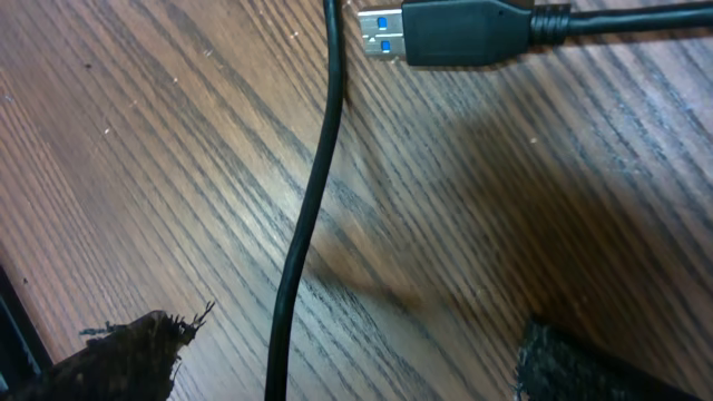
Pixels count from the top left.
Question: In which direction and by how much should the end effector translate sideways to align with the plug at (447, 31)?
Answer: Maybe 2.3 centimetres right.

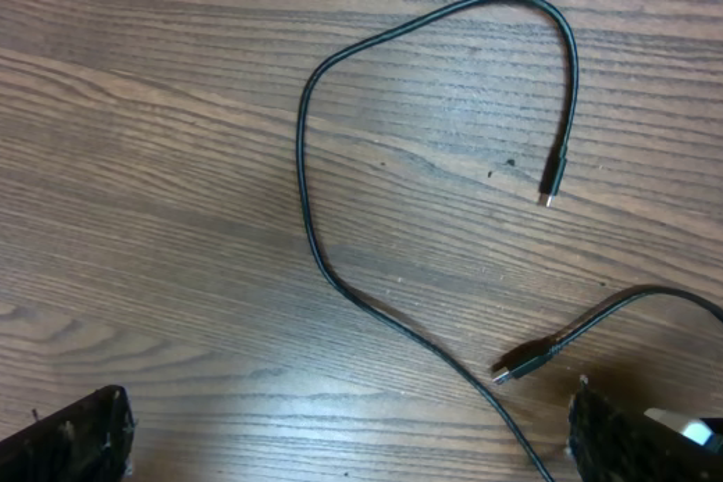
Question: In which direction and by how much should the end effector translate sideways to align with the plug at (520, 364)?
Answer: Maybe 10.9 centimetres right.

